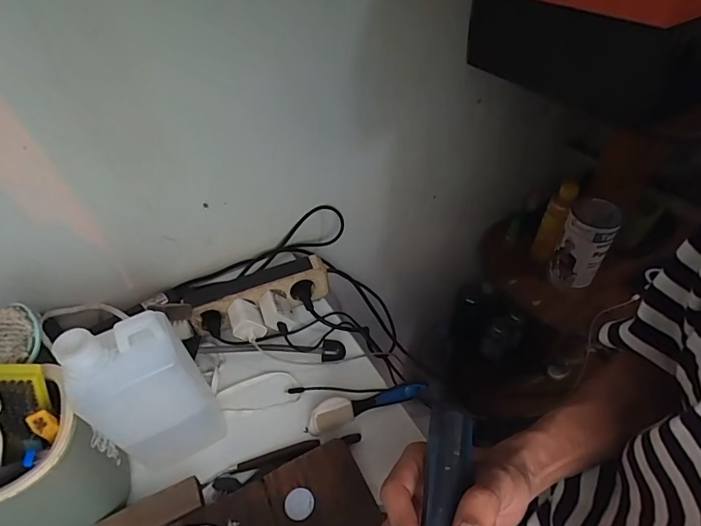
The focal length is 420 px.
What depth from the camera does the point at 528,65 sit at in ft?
2.367

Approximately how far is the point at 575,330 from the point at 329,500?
64.0 centimetres

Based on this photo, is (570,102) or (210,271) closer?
(210,271)

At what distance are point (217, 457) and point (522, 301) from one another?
25.56 inches

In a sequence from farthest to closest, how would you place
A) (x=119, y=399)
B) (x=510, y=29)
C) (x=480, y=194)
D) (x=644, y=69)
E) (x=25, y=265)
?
1. (x=480, y=194)
2. (x=644, y=69)
3. (x=510, y=29)
4. (x=25, y=265)
5. (x=119, y=399)

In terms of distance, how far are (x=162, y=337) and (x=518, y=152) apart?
0.863 meters

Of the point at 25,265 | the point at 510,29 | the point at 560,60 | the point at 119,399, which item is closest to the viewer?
the point at 119,399

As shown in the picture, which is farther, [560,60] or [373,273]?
[373,273]

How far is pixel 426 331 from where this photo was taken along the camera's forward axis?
46.95 inches

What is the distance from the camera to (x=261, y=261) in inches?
27.52

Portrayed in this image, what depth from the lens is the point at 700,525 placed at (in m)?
0.233

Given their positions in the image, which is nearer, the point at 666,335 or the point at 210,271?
the point at 666,335

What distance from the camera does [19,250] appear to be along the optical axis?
52.6 centimetres

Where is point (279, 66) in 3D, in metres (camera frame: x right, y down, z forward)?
(-0.099, -0.273, 0.588)

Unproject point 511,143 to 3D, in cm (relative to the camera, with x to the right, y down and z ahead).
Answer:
(35.2, -26.1, 92.3)

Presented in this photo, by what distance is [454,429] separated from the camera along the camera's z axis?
0.966ft

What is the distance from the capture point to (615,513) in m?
0.321

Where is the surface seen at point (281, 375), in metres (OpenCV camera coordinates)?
(-0.089, 0.145, 0.542)

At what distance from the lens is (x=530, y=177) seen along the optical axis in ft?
3.406

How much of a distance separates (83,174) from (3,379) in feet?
0.865

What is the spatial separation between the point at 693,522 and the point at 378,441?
298 mm

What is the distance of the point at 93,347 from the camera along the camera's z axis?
1.126ft

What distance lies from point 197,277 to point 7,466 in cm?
34.6
